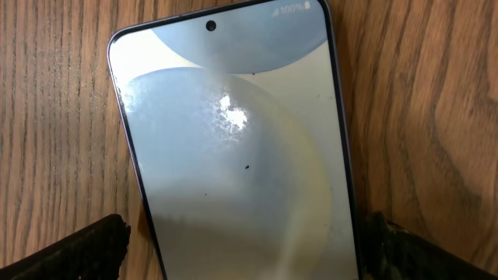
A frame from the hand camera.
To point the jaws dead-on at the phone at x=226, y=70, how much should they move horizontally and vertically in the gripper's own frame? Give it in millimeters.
left: 7 millimeters, up: 56 millimeters
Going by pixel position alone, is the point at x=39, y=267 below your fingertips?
yes
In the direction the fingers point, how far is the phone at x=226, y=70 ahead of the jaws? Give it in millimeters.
18 millimeters
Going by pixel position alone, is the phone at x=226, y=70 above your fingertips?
yes
